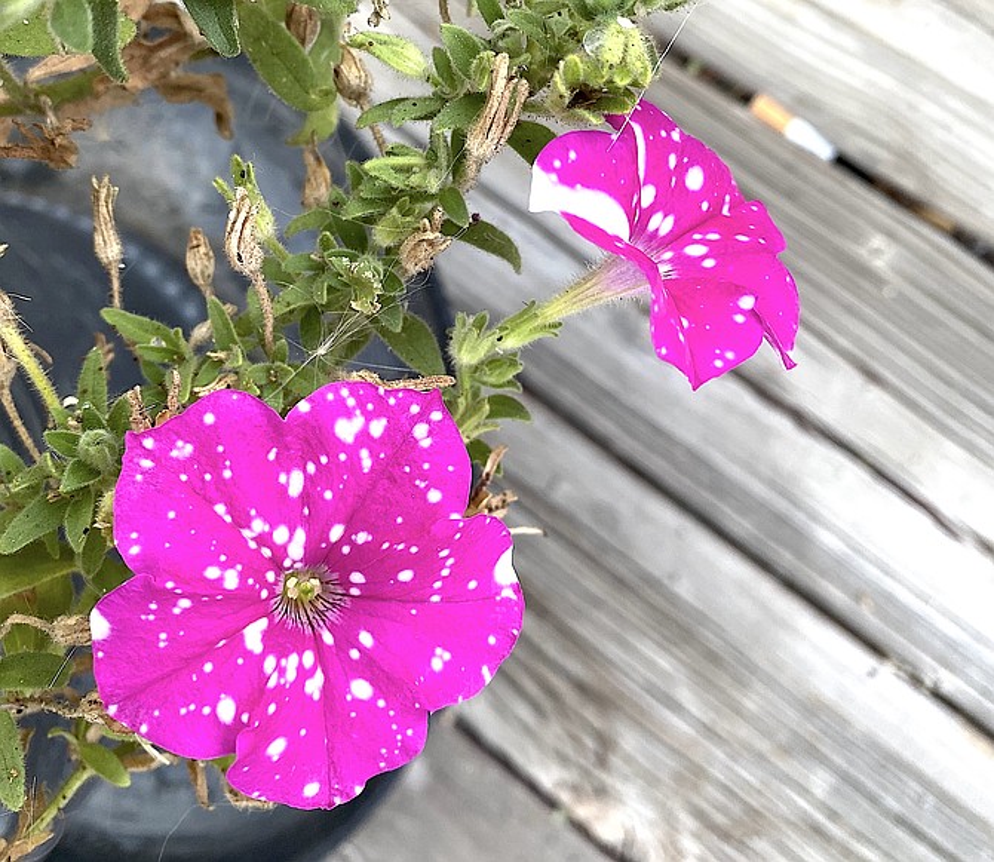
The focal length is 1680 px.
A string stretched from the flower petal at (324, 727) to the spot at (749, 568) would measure 20 centimeters.
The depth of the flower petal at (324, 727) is 27 centimeters.
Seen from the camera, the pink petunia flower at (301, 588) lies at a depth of 28 centimeters.
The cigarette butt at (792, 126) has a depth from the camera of 47 centimeters.
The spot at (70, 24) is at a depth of 25 centimeters.
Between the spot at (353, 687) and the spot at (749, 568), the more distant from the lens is the spot at (749, 568).
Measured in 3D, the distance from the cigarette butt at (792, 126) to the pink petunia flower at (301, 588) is 25 centimeters.
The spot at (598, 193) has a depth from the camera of 27 centimeters.
